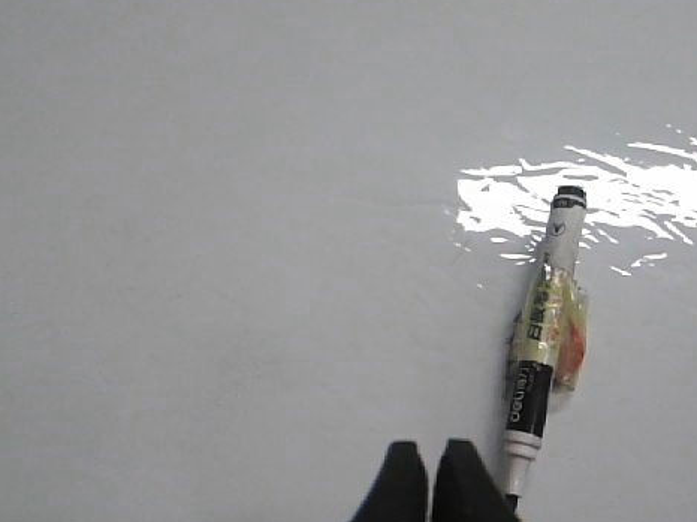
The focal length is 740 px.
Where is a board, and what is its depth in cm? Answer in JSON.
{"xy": [174, 195], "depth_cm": 33.8}
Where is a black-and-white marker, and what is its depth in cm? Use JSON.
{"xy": [545, 337], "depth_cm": 29.1}
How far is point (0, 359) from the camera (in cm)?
30.6
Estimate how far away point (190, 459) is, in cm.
29.3
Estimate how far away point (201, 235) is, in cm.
33.1
